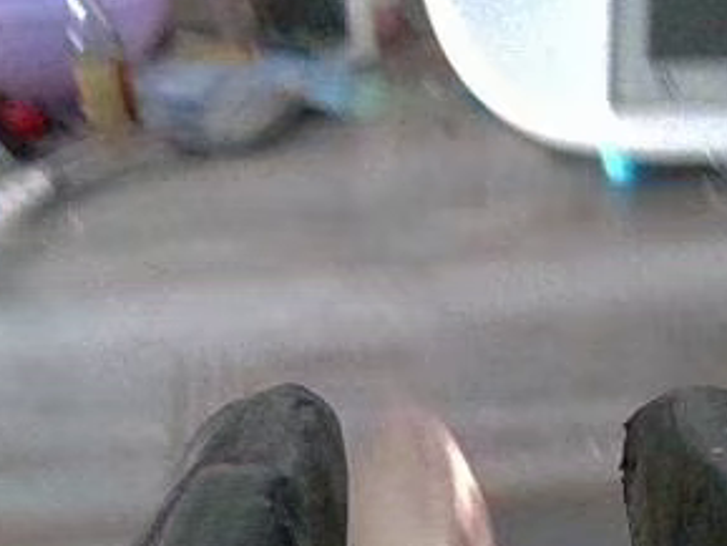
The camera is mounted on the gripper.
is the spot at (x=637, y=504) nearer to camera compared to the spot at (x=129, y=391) Yes
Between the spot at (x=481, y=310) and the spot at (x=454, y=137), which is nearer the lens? The spot at (x=481, y=310)
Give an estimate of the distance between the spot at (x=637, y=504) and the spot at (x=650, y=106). 0.318 m
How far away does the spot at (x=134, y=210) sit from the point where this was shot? 0.425 m
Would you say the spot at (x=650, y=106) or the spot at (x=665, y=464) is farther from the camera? The spot at (x=650, y=106)
